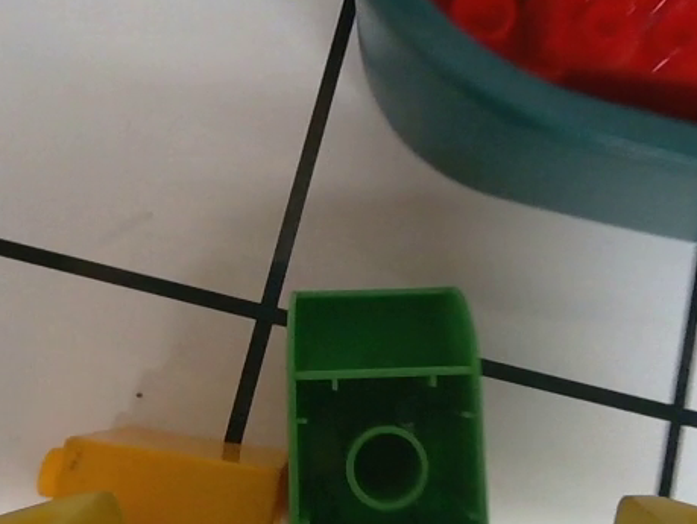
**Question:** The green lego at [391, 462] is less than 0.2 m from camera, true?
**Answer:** Yes.

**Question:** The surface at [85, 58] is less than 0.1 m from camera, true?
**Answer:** No.

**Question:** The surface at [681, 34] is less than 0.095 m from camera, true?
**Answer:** No.

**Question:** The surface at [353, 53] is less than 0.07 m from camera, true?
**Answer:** No.

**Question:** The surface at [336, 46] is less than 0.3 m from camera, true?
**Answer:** Yes.

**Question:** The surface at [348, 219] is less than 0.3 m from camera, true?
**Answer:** Yes.

